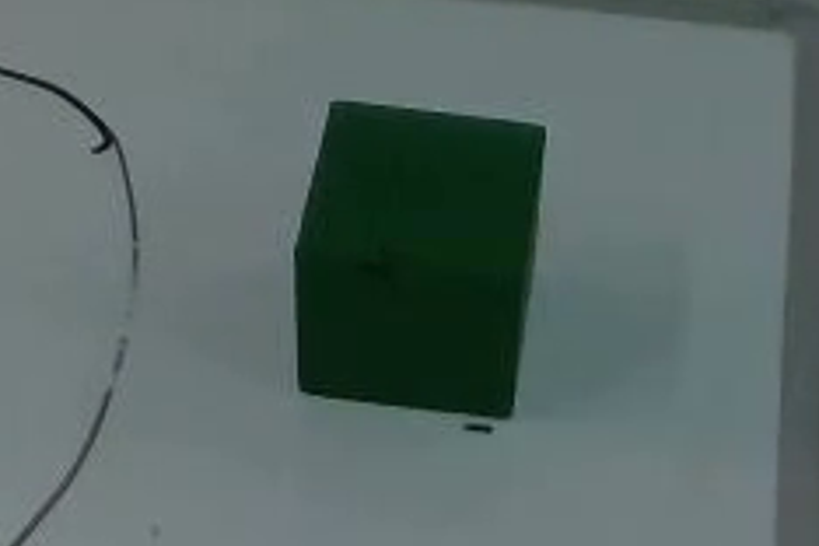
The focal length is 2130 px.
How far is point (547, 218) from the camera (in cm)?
52.5
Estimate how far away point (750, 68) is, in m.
0.564
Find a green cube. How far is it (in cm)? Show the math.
Pixel: (418, 232)
Opposite edges: (396, 405), (432, 113)
Apparent size = √((432 - 396)² + (405 - 113)²) = 294 px
Real size ≈ 6.6 cm
Depth = focal length × real size / apparent size = 2130 × 6.6 / 294 = 47.8 cm
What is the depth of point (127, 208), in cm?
52.4
